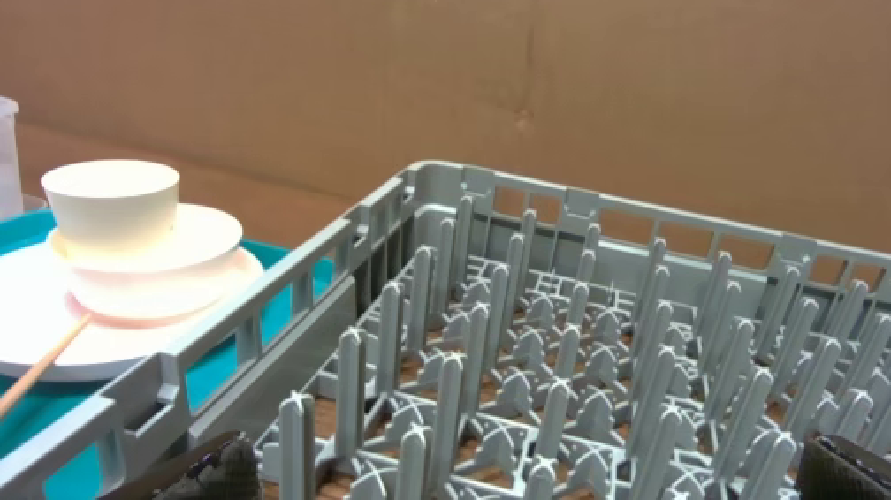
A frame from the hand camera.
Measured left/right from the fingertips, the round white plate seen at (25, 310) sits 12 inches to the left.
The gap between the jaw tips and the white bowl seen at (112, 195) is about 15 inches.
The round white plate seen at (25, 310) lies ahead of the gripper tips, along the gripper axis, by 9 inches.
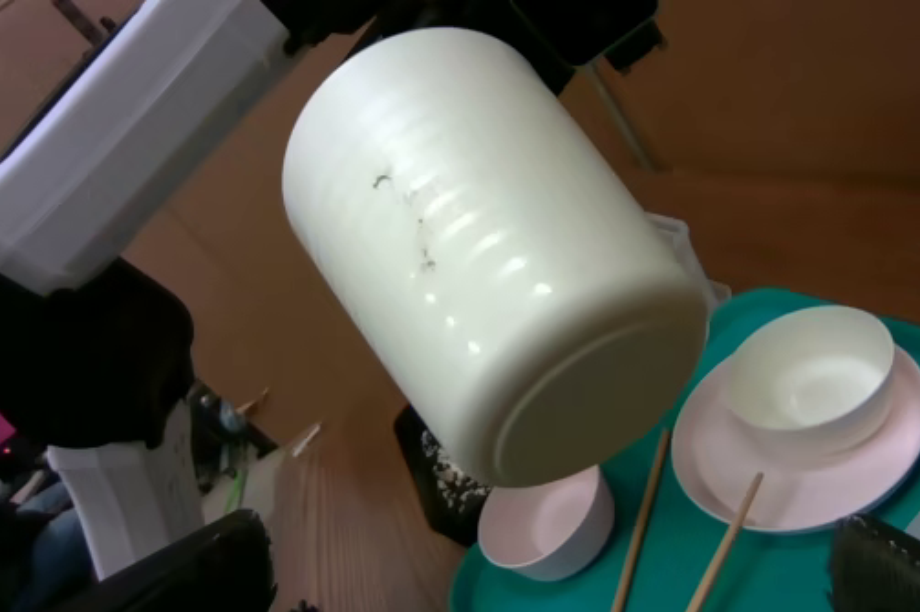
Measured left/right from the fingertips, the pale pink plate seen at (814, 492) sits 7 inches to the right.
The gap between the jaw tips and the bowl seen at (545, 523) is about 17 inches.
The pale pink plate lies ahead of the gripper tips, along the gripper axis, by 10 inches.
